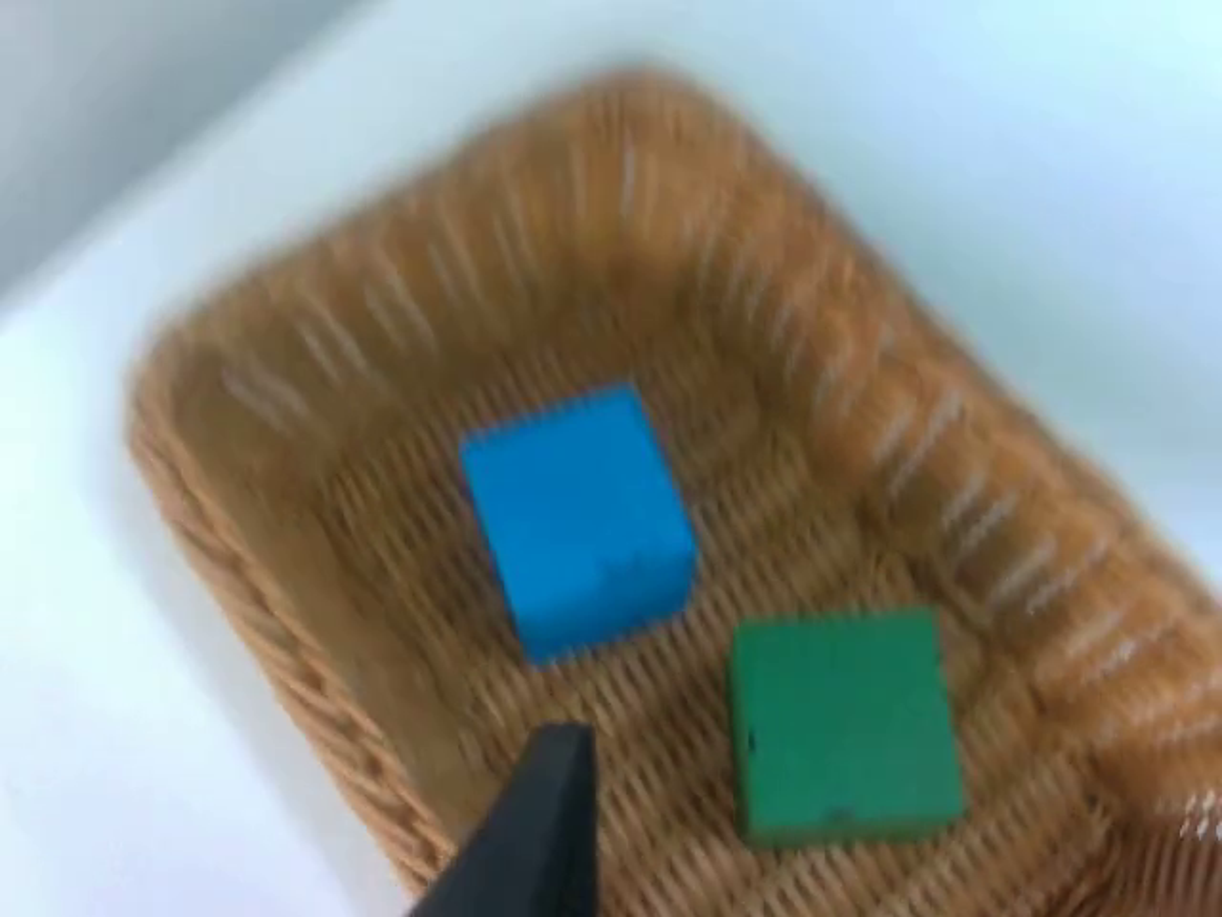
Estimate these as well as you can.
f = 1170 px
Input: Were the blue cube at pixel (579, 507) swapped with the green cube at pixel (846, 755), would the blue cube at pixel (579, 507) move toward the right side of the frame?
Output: Yes.
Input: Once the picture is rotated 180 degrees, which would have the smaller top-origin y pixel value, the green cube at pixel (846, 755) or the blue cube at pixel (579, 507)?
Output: The green cube.
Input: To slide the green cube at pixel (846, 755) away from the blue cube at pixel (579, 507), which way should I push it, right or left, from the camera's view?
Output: Right.
